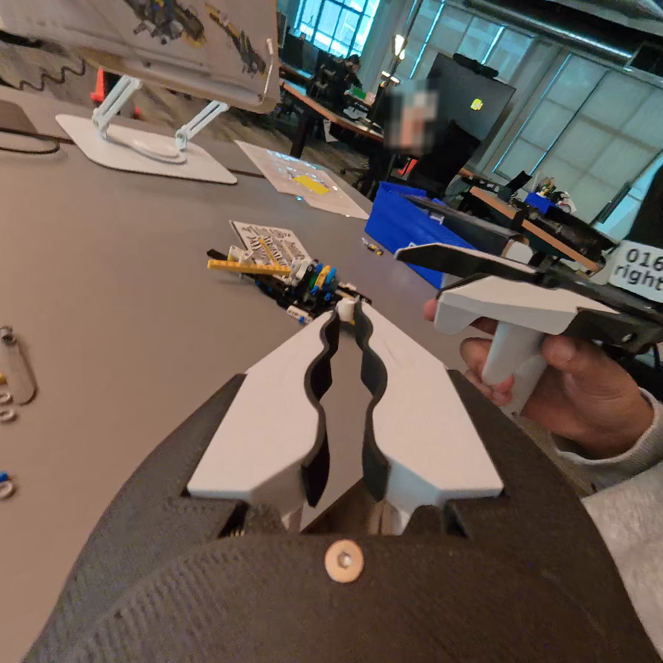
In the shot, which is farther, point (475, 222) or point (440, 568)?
point (475, 222)

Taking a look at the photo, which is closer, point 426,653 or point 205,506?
point 426,653

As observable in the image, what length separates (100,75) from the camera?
238.7 centimetres

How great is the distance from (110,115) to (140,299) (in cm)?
35.5

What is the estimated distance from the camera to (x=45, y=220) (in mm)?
342

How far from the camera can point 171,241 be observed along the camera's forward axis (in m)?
0.399

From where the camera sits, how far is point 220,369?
284mm

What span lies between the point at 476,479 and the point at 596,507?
0.239m

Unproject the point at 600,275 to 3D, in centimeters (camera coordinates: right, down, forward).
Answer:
(143.7, -28.9, 162.1)

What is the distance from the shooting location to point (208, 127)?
3317mm

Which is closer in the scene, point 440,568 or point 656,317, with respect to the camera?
point 440,568

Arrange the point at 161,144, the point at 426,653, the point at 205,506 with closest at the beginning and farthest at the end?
1. the point at 426,653
2. the point at 205,506
3. the point at 161,144

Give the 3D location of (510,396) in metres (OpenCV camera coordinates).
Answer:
(0.130, 0.047, 0.219)

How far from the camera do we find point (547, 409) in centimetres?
23.1

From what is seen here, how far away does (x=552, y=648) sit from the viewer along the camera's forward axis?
0.038 meters

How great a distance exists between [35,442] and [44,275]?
0.163 metres

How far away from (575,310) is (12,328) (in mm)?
348

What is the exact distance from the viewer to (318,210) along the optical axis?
687 millimetres

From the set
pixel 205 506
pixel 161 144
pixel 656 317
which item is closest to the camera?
pixel 205 506

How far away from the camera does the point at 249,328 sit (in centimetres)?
33.7

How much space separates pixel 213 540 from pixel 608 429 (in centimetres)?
26.7

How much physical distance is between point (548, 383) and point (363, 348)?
0.187 meters

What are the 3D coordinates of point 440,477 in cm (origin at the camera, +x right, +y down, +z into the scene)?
(2.3, 3.1, 6.4)
